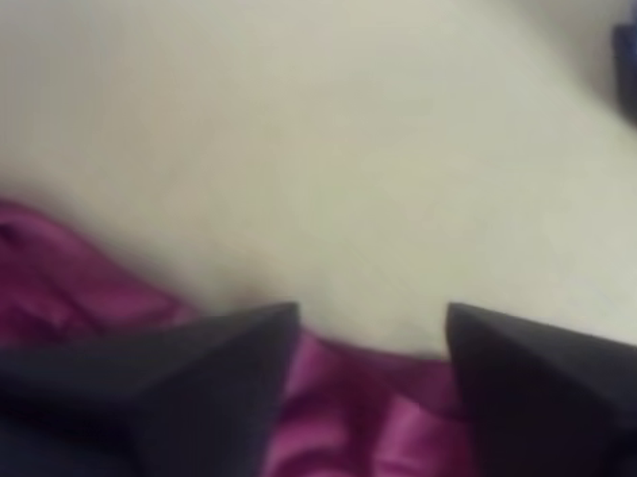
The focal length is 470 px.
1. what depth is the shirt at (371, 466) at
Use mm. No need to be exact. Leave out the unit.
158
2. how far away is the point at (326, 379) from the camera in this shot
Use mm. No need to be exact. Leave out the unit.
180
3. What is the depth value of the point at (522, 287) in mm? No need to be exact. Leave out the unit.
195
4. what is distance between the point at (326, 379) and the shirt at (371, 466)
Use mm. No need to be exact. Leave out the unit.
40
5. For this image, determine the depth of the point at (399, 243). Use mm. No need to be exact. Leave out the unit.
215
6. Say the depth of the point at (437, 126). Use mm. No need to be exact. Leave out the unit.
239
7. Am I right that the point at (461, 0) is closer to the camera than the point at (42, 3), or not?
yes
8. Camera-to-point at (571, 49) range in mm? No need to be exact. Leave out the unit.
246
